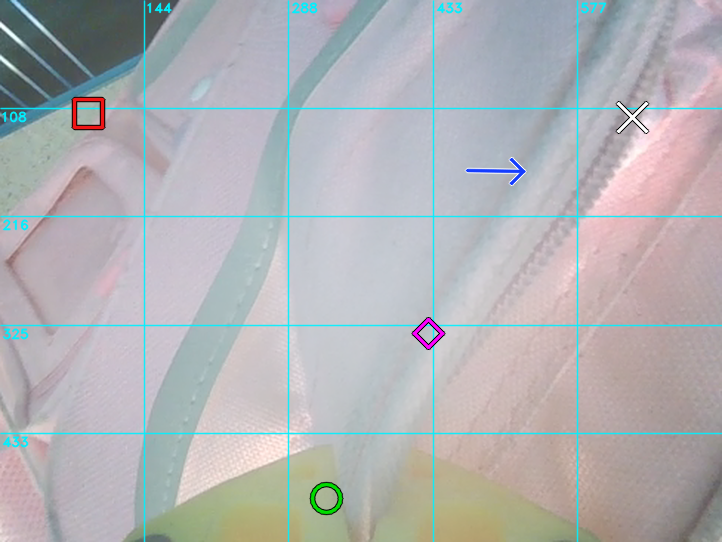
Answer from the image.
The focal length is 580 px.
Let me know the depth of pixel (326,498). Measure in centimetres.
around 7.3 centimeters
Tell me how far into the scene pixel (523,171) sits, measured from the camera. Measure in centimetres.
around 7.9 centimeters
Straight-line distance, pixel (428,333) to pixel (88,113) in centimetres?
around 39.6 centimeters
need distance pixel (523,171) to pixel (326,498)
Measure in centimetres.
around 5.0 centimeters
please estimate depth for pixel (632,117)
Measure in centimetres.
around 7.9 centimeters
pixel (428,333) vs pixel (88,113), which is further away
pixel (88,113)
